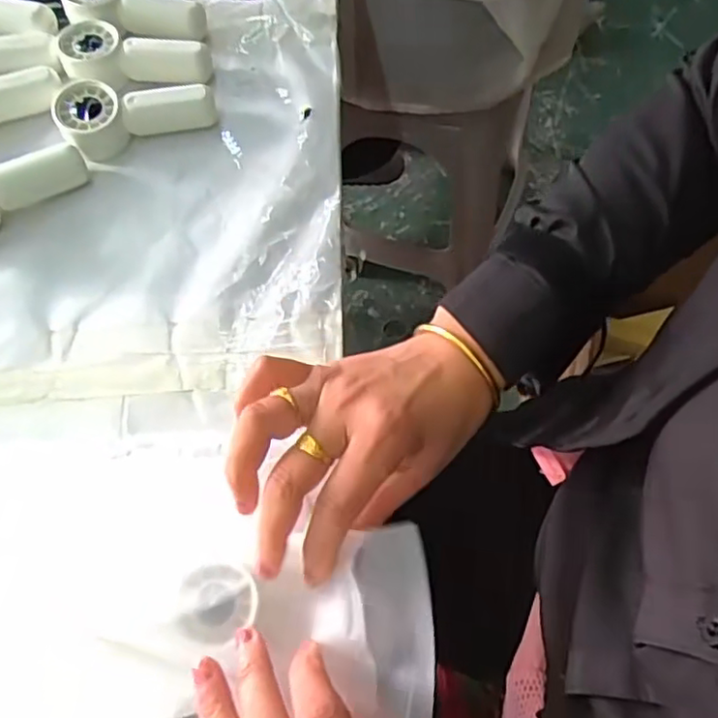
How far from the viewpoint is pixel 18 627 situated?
0.352 m

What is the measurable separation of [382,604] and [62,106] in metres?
0.405

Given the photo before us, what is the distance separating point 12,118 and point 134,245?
0.149 metres

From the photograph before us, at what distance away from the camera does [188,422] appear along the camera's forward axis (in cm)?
39.3

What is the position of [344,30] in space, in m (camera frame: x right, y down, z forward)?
(-0.016, -0.375, 0.730)

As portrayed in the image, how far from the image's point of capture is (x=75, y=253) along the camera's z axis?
1.446 ft

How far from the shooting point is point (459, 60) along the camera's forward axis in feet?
2.483

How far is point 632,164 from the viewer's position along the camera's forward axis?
1.129ft

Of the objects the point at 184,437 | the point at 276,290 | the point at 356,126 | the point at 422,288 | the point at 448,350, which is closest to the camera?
the point at 448,350

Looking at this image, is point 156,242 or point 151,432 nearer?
point 151,432

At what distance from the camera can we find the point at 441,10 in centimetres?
68.9

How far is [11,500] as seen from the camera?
38.5 cm

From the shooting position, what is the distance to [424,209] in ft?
4.369

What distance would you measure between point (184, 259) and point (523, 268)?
233 mm

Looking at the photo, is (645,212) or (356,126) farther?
(356,126)

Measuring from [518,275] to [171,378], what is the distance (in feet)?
0.724

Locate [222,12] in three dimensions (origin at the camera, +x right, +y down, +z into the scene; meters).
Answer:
(-0.115, -0.290, 0.536)

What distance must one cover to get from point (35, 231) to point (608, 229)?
1.224 ft

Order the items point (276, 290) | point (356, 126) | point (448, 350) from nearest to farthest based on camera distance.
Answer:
point (448, 350), point (276, 290), point (356, 126)

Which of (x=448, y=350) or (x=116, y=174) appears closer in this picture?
(x=448, y=350)

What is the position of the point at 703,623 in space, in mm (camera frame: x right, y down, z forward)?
(100, 77, 186)

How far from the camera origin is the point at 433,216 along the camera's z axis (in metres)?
1.315

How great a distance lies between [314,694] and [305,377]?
0.484ft
